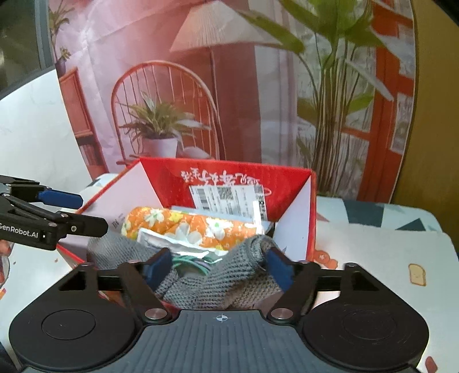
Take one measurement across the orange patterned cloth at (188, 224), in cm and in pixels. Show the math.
True size ~ 3.9 cm
Edge pixels: (187, 242), (190, 213)
Size in the image = sqrt((190 - 187)**2 + (242 - 213)**2) = 29 px
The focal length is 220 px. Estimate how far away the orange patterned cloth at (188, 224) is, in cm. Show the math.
Depth = focal length * true size / size in the image = 220 * 3.9 / 29 = 29.6 cm
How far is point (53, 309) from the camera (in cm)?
4.6
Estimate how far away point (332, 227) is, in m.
0.36
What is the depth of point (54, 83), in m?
0.75
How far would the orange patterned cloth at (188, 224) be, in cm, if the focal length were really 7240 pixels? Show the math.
Depth = focal length * true size / size in the image = 7240 * 3.9 / 29 = 973.7 cm
